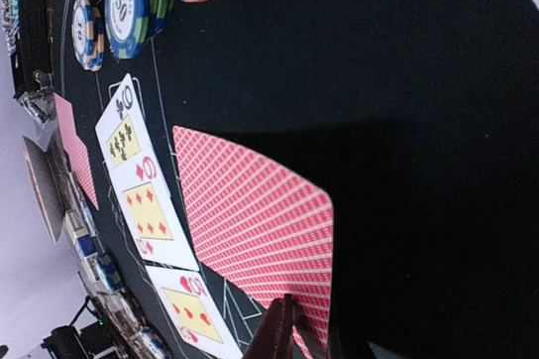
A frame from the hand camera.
To keep a tool well away from the red-backed card near (261,222), on which side of the outer card near (137,179) should it wait, left or right in the image?

left

From the wrist camera's view, if the gripper slides left, is it moving toward or away from the outer card near (137,179)?

toward

